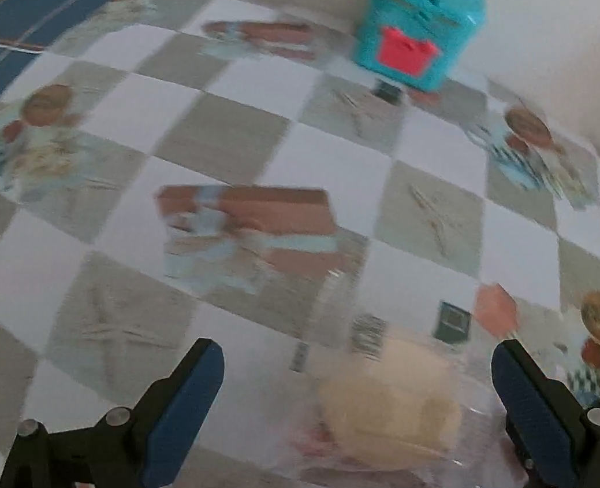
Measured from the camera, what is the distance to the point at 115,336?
14.4 cm

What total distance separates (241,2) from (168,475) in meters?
0.350

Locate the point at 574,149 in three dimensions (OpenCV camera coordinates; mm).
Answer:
(256, -92, 253)

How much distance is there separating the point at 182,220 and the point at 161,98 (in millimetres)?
98

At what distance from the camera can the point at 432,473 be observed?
0.132 m

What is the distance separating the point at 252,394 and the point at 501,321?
13.7 centimetres

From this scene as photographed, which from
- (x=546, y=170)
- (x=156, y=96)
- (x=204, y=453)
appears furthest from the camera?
(x=546, y=170)

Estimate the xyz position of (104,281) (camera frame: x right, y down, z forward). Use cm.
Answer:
(-9.7, 1.8, 15.5)

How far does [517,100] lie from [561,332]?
0.219m

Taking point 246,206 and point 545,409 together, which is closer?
point 545,409

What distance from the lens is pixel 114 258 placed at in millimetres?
160

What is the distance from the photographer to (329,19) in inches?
10.96

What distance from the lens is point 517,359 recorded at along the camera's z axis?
0.276 ft

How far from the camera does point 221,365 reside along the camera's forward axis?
11.0 cm

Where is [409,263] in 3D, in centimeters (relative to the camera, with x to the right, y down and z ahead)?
(5.7, 1.0, 18.0)

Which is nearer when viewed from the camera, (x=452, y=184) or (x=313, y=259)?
(x=313, y=259)

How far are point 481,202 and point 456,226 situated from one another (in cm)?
3.2

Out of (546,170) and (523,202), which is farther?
(546,170)

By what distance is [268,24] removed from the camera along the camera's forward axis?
10.36 inches

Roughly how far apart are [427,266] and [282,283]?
0.077 m

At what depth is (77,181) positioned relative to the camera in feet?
0.575

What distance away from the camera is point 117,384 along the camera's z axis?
5.31 inches

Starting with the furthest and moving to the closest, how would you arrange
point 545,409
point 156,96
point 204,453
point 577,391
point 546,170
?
point 546,170 → point 156,96 → point 577,391 → point 204,453 → point 545,409
